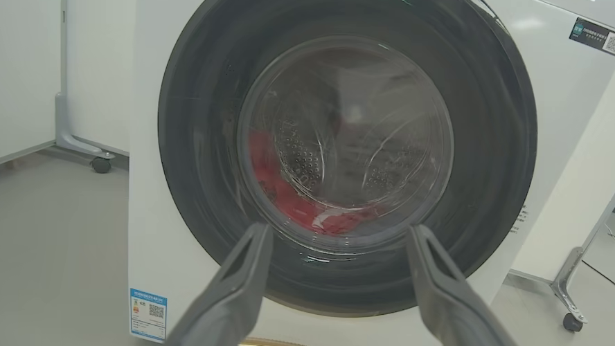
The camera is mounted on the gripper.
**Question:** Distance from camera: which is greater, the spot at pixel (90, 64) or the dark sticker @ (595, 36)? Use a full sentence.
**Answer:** Looking at the spot at pixel (90, 64) and the dark sticker @ (595, 36), the one further back is the spot at pixel (90, 64).

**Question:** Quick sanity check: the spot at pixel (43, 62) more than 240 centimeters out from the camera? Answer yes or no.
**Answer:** no

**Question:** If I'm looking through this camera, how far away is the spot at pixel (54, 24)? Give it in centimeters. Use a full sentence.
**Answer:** The distance from the camera to the spot at pixel (54, 24) is 100.4 centimeters.

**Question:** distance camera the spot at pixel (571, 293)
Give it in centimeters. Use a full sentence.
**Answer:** In camera coordinates, the spot at pixel (571, 293) has a depth of 109.5 centimeters.

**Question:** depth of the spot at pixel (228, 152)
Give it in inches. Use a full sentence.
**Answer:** Measured from the camera, the spot at pixel (228, 152) is 18.4 inches away.

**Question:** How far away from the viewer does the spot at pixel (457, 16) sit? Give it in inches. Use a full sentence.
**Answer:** The spot at pixel (457, 16) is at a depth of 13.4 inches.

